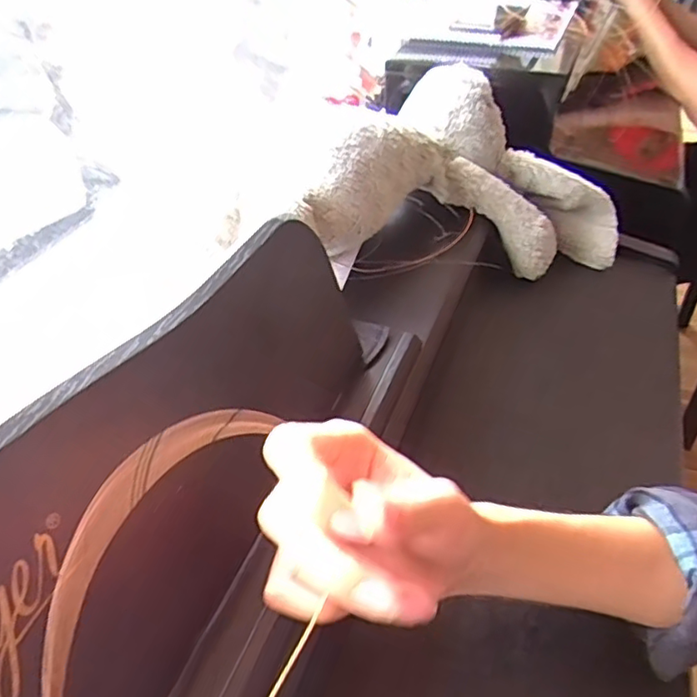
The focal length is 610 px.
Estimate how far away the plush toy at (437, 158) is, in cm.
61.1
